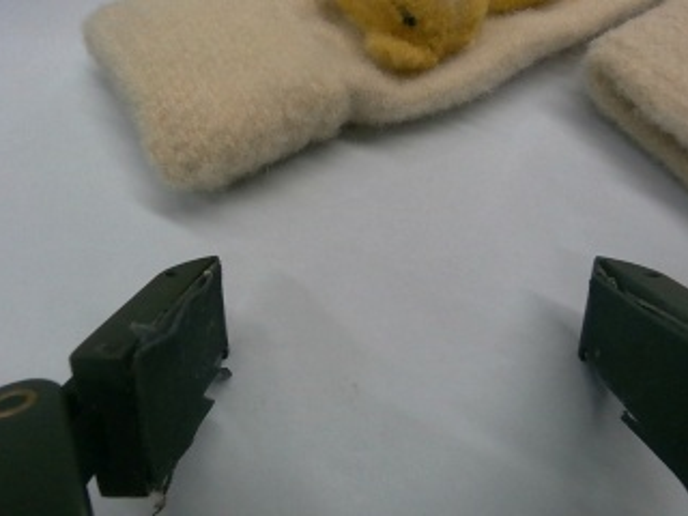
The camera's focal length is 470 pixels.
Question: Pixel x=241, y=80 is how far from the camera?
1: 21.5cm 2: 3.6cm 3: 6.6cm 4: 11.9cm
Answer: 4: 11.9cm

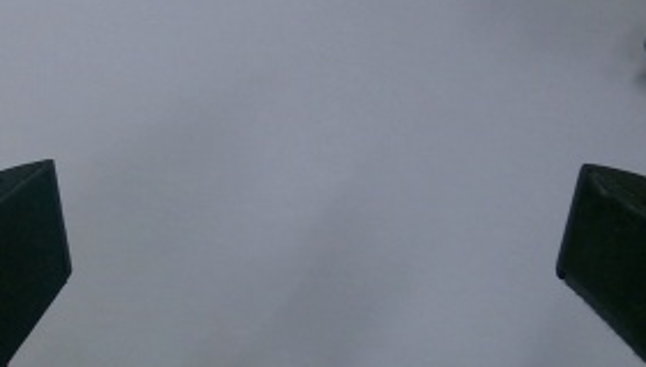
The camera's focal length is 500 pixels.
Question: Pixel x=215, y=1 is how far from the camera?
1: 5.6cm 2: 56.4cm 3: 26.1cm 4: 12.1cm
Answer: 3: 26.1cm

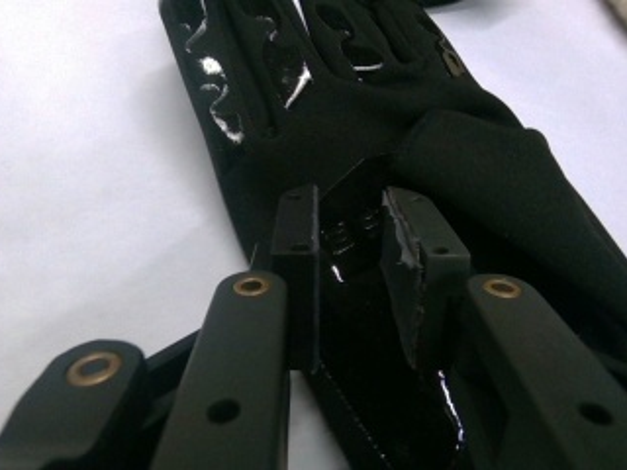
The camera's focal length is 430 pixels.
Question: Pixel x=10, y=61 is how far from the camera?
1: 7.4cm 2: 43.7cm 3: 13.4cm 4: 24.2cm
Answer: 3: 13.4cm

